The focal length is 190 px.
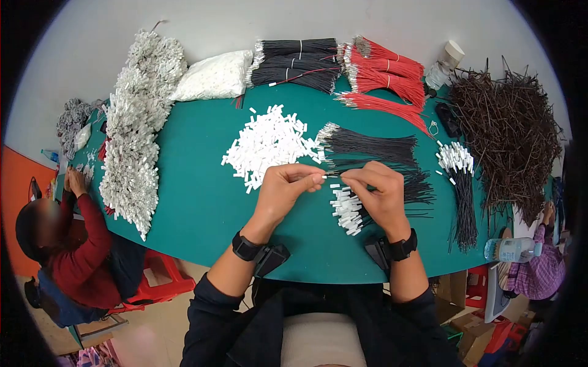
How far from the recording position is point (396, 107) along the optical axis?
0.392 metres

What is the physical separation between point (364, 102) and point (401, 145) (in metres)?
0.136

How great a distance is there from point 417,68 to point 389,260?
1.689 feet

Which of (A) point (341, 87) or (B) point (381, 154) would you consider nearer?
(B) point (381, 154)

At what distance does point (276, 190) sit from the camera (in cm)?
28.4

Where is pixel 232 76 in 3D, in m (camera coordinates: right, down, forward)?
(-0.143, -0.278, 0.401)

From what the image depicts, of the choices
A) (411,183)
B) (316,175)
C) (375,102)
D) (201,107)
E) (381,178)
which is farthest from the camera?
(201,107)

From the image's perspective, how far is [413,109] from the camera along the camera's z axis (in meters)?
0.393

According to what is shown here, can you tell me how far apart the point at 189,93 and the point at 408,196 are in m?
0.607

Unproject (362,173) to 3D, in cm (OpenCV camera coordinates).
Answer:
(10.5, -2.0, 25.8)

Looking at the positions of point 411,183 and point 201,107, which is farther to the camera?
point 201,107

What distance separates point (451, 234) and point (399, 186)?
0.909 ft

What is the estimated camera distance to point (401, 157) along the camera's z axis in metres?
0.367

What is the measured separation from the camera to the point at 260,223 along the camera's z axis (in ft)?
0.919

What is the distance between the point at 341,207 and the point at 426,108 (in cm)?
39.2

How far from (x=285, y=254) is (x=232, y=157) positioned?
0.230m

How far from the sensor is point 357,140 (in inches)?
14.82

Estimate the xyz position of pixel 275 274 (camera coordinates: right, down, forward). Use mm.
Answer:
(-28, 171, 342)

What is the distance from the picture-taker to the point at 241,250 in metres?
0.282

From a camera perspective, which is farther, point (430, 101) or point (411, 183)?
point (430, 101)

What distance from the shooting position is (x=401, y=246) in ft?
0.848

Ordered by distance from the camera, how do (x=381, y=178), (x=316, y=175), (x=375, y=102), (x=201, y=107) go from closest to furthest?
1. (x=381, y=178)
2. (x=316, y=175)
3. (x=375, y=102)
4. (x=201, y=107)

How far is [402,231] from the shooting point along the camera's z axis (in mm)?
255
